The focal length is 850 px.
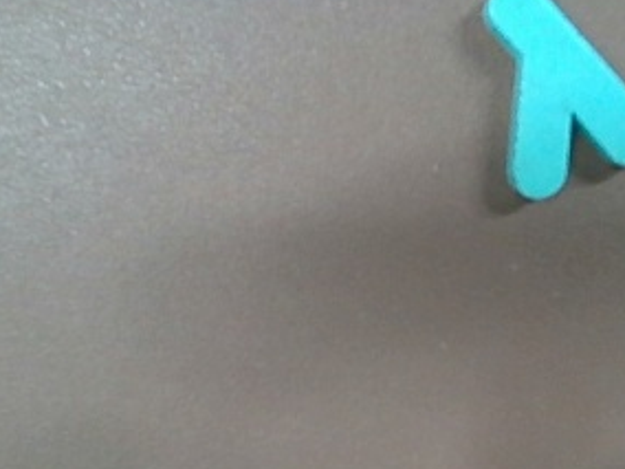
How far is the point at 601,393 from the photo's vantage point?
141 mm

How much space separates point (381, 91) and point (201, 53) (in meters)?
0.030

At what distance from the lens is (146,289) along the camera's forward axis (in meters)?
0.146

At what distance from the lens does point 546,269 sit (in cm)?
14.0

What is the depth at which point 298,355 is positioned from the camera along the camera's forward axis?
0.145m

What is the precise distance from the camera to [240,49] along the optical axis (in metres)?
0.141

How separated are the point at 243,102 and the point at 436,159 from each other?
1.29 inches

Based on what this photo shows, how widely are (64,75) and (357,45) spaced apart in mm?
48

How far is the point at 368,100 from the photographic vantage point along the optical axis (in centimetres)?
14.0

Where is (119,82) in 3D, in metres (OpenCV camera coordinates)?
(-0.031, -0.024, 0.144)

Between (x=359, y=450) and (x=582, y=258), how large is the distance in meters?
0.050

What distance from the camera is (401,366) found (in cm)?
14.3

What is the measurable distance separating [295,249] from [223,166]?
0.060 ft

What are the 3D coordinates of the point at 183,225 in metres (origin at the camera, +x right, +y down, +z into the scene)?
(-0.021, -0.001, 0.145)

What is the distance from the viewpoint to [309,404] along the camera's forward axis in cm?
14.5

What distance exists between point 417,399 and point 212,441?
0.120 ft

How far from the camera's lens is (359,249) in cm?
14.2

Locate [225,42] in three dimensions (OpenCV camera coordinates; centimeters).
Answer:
(-1.4, -3.0, 14.2)
